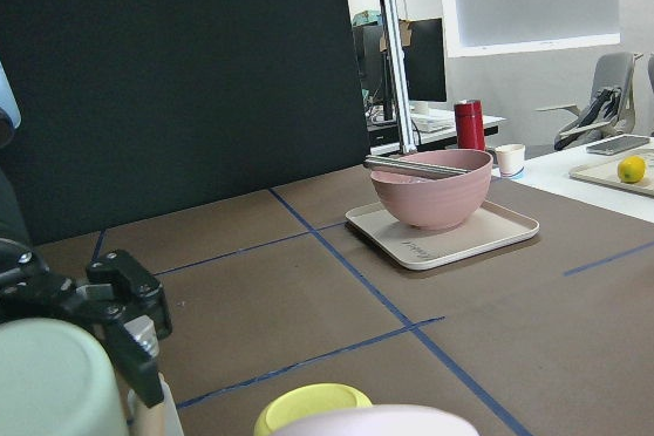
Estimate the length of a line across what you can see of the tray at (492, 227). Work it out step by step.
Real size: about 25.6 cm
Edges: (370, 236), (536, 233)
Size in pixels = sqrt((536 - 370)^2 + (236 - 233)^2) = 166 px
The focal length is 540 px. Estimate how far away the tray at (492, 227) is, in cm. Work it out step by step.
Depth = focal length * real size / size in pixels = 540 * 25.6 / 166 = 83.3 cm
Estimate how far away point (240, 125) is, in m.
1.325
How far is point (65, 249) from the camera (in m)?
1.154
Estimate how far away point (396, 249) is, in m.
0.823
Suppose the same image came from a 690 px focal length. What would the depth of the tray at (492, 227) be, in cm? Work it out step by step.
Depth = focal length * real size / size in pixels = 690 * 25.6 / 166 = 106.4 cm
